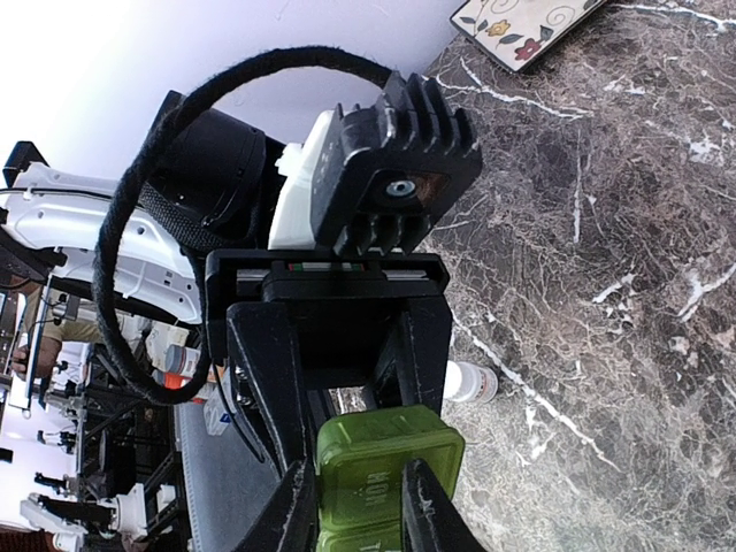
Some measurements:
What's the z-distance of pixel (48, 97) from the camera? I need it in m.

Estimated at 0.410 m.

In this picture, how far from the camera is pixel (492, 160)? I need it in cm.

Estimated at 39.0 cm.

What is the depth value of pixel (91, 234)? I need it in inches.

Pixel (91, 234) sits about 9.7 in away.

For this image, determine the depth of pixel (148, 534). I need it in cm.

Pixel (148, 534) sits about 75.6 cm away.

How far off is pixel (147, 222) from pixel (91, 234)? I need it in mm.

The distance is about 53 mm.

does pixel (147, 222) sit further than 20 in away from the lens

No

